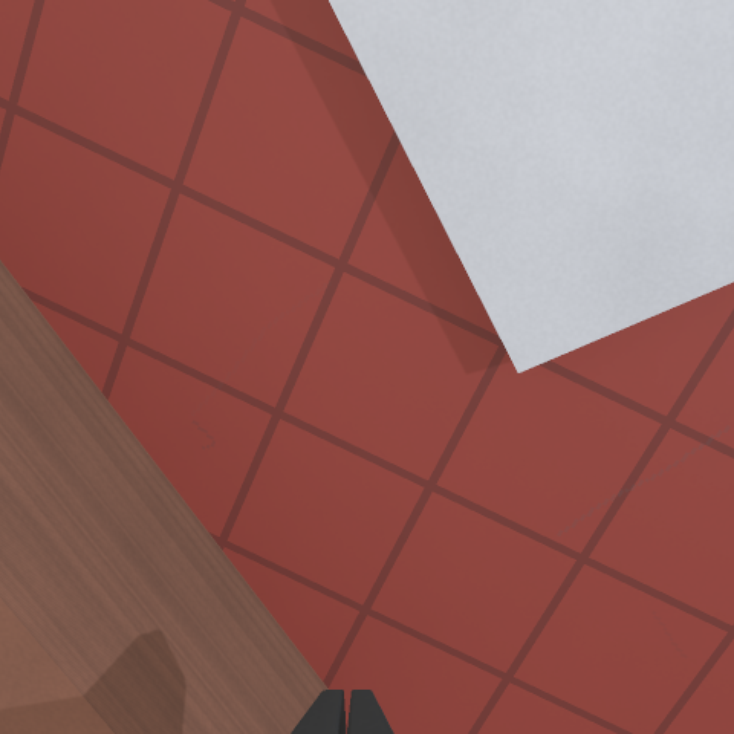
<question>Could you tell me how far to the left or right the block at (61,535) is from the fingers? No need to be exact.</question>
<answer>45 mm left</answer>
<question>Could you tell me how far to the left or right pixel (617,682) is from the fingers? No need to be exact.</question>
<answer>44 mm right</answer>
<question>Could you tell me how far to the left or right pixel (288,202) is from the fingers? No need to be exact.</question>
<answer>12 mm left</answer>
<question>Could you tell me how far to the left or right pixel (514,49) is from the fingers? No need to be exact.</question>
<answer>21 mm right</answer>
<question>How far to go forward till I'm level with the block at (61,535)? No need to be exact.</question>
<answer>30 mm</answer>
<question>How far does the hand have to reach forward to get level with pixel (617,682)? No need to be exact.</question>
<answer>45 mm</answer>
